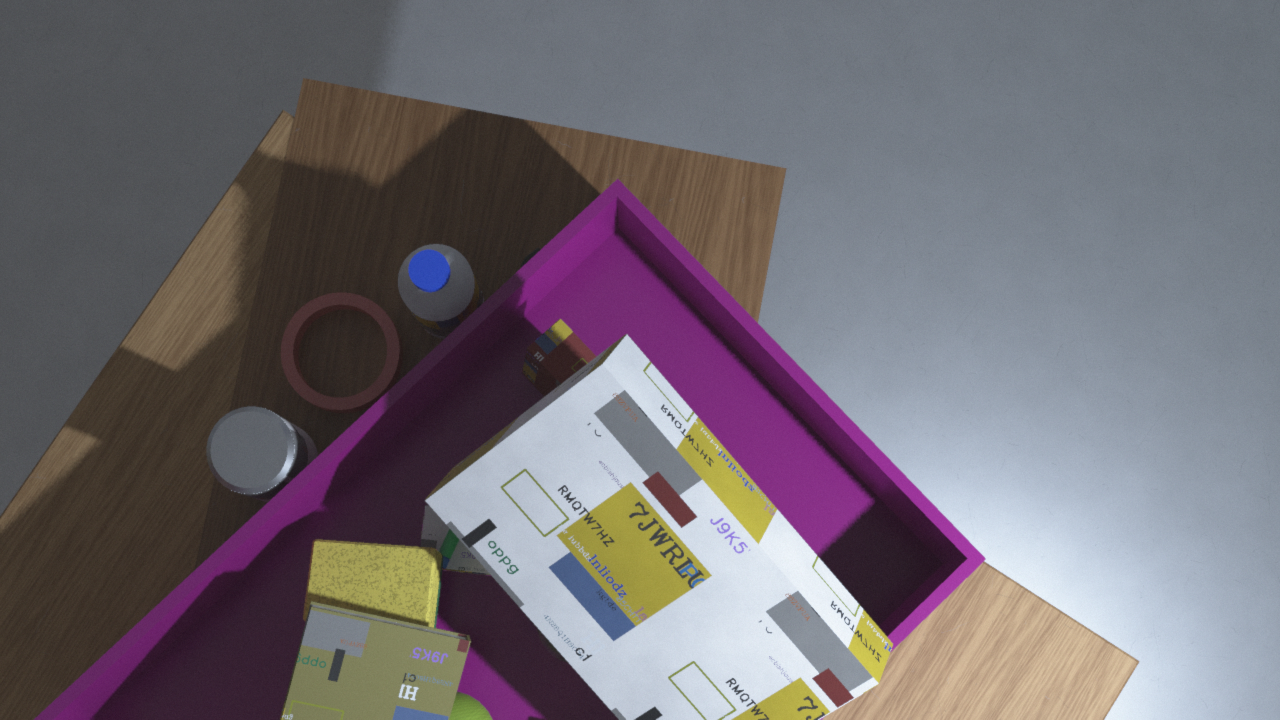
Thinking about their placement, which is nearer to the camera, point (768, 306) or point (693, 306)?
point (693, 306)

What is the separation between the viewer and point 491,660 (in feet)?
5.07

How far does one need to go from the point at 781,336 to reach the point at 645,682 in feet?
2.94

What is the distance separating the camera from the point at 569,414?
134.9 centimetres

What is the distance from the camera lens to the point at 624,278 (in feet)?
5.21

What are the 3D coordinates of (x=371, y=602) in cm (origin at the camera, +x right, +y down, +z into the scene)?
(-20.4, 18.5, 147.2)

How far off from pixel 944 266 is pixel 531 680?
926mm

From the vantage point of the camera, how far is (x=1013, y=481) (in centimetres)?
223.5

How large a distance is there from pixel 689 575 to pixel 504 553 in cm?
14.1

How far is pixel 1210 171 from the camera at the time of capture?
2286 millimetres

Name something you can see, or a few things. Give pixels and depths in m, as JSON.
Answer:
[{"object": "can", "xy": [258, 452], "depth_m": 1.450}]

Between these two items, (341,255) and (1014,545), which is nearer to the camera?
(341,255)

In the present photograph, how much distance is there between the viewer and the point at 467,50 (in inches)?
90.76

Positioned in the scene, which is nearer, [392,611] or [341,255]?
[392,611]

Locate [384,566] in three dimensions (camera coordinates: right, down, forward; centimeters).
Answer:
(-19.5, 15.8, 147.8)

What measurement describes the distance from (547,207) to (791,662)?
450 millimetres

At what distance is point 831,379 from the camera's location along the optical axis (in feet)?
7.39

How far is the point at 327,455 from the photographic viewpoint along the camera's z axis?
1.45m
